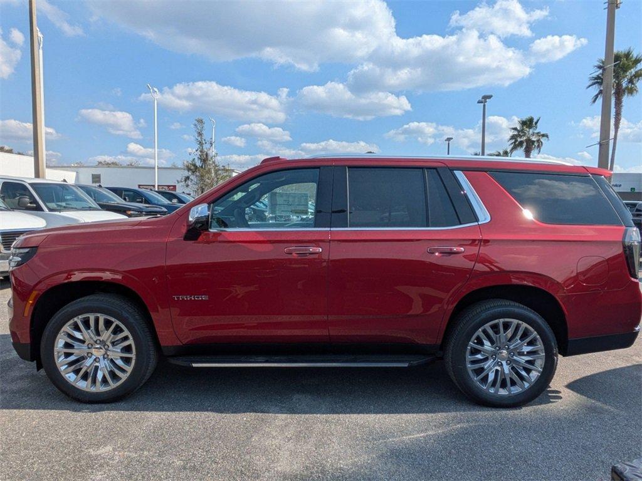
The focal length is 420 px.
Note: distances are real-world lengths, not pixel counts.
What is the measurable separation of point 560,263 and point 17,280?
4.30m

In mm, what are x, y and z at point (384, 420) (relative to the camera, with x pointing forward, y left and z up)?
(3170, -477, -1353)

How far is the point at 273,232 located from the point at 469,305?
170 centimetres

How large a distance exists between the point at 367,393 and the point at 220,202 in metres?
2.04

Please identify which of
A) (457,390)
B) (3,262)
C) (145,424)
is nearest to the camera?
(145,424)

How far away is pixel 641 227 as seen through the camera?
10289 mm

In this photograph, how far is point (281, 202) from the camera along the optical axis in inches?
139

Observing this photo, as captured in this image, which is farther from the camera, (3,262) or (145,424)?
(3,262)

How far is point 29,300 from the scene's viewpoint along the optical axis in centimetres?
334

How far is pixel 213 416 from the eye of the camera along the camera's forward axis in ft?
10.5

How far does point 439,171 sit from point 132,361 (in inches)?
116

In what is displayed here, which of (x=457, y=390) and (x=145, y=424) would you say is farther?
(x=457, y=390)

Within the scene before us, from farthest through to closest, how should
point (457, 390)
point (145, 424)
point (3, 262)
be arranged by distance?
point (3, 262) → point (457, 390) → point (145, 424)

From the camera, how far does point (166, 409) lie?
130 inches

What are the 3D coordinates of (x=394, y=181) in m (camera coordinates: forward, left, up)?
(3.50, -0.61, 0.49)

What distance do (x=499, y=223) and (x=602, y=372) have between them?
209 centimetres

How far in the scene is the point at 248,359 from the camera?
3.35 metres

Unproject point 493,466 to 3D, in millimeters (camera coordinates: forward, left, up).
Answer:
(2615, -1069, -1403)

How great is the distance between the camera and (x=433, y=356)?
11.3 feet

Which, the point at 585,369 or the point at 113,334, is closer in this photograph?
the point at 113,334

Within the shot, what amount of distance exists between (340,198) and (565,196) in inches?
73.5

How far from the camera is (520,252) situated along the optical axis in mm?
3301

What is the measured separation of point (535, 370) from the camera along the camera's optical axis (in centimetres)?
337
